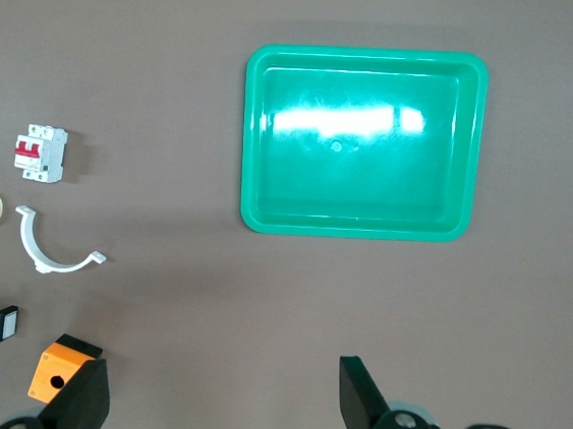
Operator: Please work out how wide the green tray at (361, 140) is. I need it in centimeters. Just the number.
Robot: 33.0
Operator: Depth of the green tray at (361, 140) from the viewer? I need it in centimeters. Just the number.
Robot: 58.0
